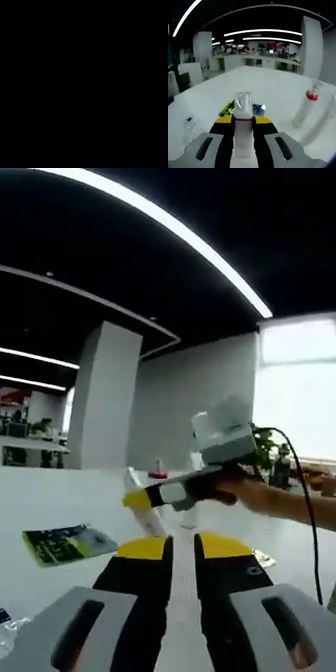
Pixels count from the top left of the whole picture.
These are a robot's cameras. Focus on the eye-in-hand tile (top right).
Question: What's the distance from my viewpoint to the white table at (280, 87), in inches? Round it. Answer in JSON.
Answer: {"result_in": 19}

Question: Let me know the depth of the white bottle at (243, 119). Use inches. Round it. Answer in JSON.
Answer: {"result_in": 4}

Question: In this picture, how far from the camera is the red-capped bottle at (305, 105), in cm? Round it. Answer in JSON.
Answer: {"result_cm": 17}

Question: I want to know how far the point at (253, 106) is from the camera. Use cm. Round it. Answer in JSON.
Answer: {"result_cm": 30}

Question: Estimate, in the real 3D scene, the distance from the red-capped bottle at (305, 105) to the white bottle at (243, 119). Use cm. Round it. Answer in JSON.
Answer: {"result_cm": 18}

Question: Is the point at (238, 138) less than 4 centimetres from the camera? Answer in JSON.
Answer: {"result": false}

